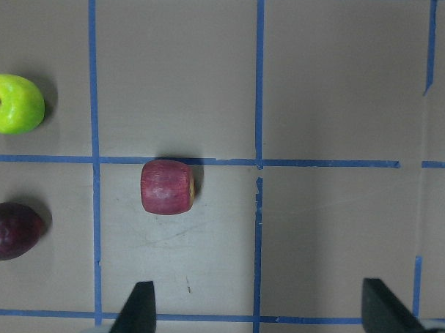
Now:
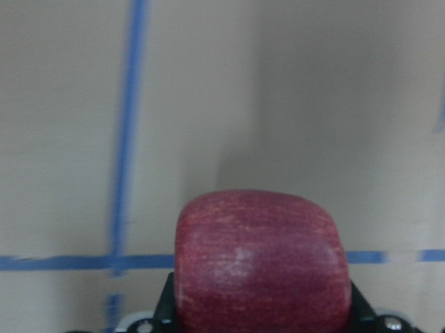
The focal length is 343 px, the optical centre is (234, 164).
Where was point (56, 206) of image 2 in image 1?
[245, 121]
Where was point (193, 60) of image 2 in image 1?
[309, 52]
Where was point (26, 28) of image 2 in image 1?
[237, 40]
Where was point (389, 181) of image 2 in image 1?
[413, 114]
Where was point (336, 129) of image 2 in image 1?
[382, 85]
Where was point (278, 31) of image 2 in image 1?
[352, 36]
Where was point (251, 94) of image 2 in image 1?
[338, 68]
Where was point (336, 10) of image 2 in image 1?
[382, 24]
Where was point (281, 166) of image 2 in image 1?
[352, 105]
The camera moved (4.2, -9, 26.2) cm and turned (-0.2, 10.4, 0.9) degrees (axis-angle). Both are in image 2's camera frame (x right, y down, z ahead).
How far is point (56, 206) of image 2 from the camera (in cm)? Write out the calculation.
In image 1: (245, 121)
Lens distortion: small
With the camera's turn undone = (245, 121) rotated by (0.2, -10.4, -0.9) degrees = (182, 120)
Parallax in x = 182 - 56 = 126 px
Pixels from centre = 182 - 234 = -52 px
Depth = (focal length · move right - pixels from centre · move ahead) / parallax = (343 · 4.2 - (-52) · 26.2) / 126 = (1440.6 - (-1362.4)) / 126 = 2803 / 126 = 22.2 cm
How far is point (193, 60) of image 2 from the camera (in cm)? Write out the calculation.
In image 1: (309, 52)
Lens distortion: small
With the camera's turn undone = (309, 52) rotated by (0.2, -10.4, -0.9) degrees = (244, 53)
Parallax in x = 244 - 193 = 51 px
Pixels from centre = 244 - 234 = 10 px
Depth = (focal length · move right - pixels from centre · move ahead) / parallax = (343 · 4.2 - 10 · 26.2) / 51 = (1440.6 - 262) / 51 = 1178.6 / 51 = 23.1 cm
